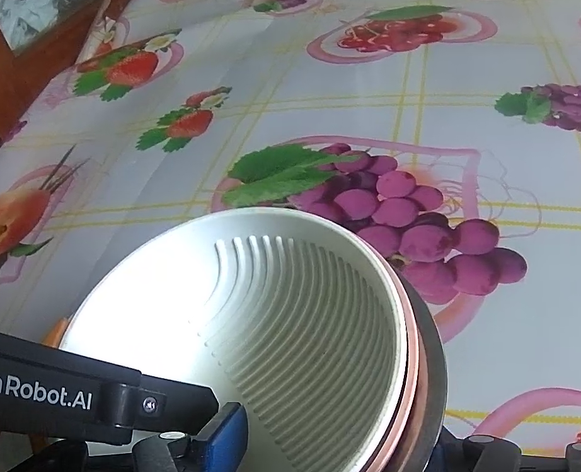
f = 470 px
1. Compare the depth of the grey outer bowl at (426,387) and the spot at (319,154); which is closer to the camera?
the grey outer bowl at (426,387)
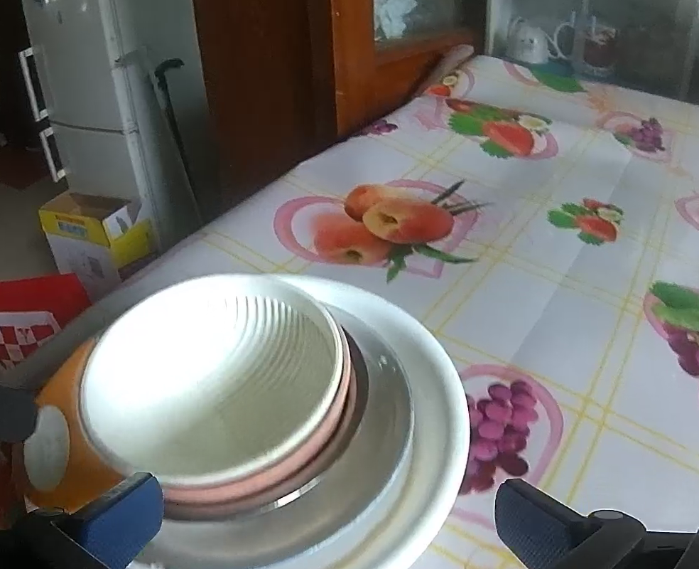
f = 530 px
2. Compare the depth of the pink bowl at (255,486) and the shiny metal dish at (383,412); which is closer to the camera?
the pink bowl
